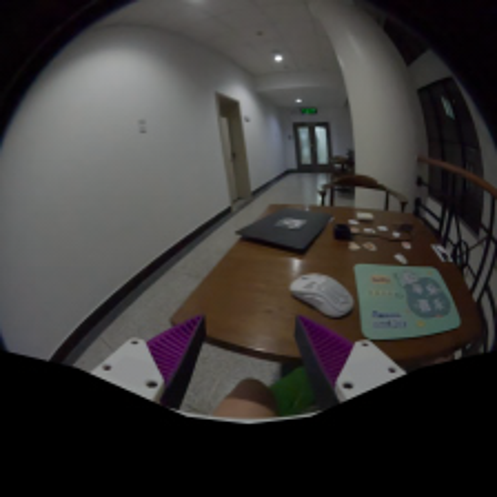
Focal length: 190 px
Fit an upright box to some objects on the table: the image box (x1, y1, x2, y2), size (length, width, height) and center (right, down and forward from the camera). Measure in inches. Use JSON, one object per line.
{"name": "white computer mouse", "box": [291, 273, 355, 317], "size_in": [4.4, 2.2, 1.6], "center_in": [5.2, 3.3, 12.5]}

